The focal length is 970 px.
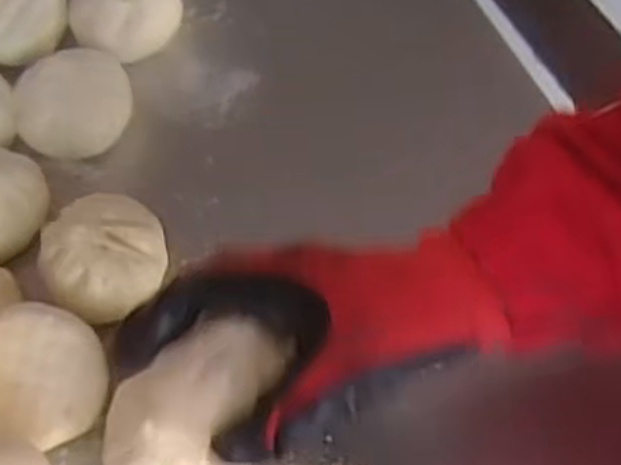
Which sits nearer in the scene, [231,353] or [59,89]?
[231,353]

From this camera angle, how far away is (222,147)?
63.9 centimetres

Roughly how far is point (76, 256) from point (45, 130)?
10.9 cm

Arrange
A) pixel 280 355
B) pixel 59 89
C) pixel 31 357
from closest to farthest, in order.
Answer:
pixel 280 355 < pixel 31 357 < pixel 59 89

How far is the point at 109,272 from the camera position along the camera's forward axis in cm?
53.7

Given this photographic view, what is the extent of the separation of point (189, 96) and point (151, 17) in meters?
0.06

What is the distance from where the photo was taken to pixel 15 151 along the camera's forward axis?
0.61m

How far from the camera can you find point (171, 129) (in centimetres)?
62.8

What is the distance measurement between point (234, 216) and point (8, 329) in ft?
0.53

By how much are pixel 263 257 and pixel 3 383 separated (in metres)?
0.17

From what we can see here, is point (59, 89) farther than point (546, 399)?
Yes

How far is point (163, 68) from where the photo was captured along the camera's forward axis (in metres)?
0.64

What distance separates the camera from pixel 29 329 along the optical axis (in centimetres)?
49.6

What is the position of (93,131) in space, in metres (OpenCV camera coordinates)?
(-0.137, -0.064, 0.608)

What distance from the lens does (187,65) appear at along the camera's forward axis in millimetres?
649

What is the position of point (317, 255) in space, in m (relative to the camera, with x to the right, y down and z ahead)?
(0.003, 0.009, 0.398)

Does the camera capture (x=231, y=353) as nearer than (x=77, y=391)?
Yes

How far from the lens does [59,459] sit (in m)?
0.52

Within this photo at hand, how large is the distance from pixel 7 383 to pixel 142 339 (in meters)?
0.12

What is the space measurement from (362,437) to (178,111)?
258 mm

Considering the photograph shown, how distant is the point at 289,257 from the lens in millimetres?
403

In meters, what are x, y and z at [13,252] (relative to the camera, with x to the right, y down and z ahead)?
(-0.176, 0.012, 0.570)

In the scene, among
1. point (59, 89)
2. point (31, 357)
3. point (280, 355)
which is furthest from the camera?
point (59, 89)
